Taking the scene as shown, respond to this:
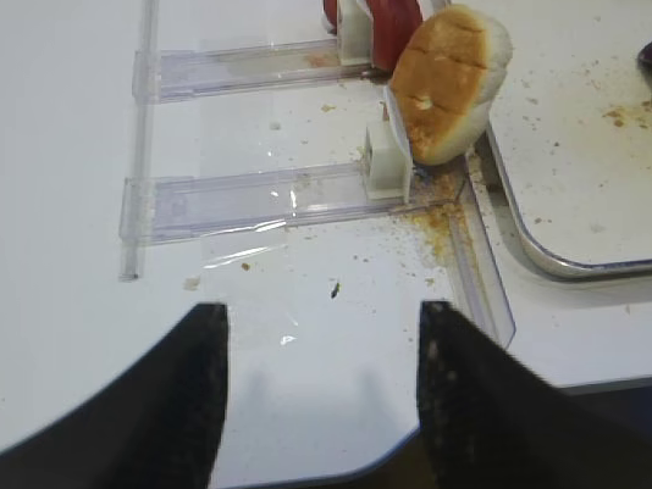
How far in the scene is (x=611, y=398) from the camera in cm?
31.0

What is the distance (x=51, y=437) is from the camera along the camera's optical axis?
0.070m

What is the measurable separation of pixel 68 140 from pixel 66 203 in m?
0.050

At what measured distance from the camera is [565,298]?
327 millimetres

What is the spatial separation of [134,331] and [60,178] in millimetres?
120

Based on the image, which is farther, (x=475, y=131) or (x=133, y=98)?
(x=133, y=98)

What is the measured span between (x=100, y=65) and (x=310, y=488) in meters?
0.314

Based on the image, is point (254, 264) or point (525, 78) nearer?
point (254, 264)

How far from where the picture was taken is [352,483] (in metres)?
0.290

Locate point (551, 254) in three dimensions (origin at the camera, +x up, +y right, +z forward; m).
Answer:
(-0.005, 0.118, 0.317)

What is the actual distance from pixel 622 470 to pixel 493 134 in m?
0.323

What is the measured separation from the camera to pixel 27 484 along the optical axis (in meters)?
0.059

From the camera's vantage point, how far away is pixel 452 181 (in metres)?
0.362

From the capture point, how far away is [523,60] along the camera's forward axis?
1.331ft

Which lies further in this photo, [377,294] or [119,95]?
[119,95]

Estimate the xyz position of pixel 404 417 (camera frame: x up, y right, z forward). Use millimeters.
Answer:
(-83, 38, 297)

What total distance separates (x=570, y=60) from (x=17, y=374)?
388 mm

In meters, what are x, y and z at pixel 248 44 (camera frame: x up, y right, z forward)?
(0.145, -0.056, 0.427)

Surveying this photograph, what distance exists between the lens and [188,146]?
0.384 metres

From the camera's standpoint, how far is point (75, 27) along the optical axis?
0.439 meters

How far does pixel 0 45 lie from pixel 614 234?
0.434 m
